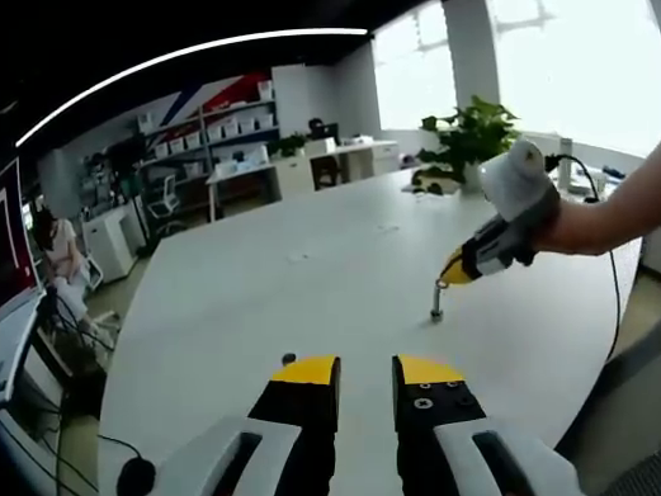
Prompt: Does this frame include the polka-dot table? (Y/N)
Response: N

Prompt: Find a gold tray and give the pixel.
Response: not in view

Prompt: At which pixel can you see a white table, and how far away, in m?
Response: (x=319, y=272), 0.56m

